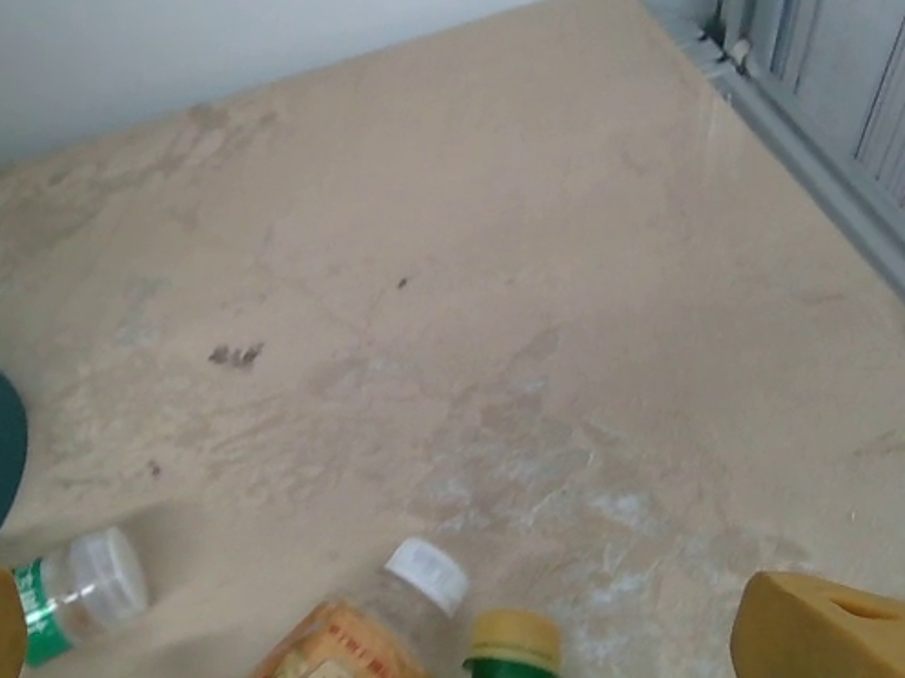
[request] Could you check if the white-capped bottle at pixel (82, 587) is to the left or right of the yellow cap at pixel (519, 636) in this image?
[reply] left
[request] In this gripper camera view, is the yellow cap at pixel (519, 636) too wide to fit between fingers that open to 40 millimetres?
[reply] no
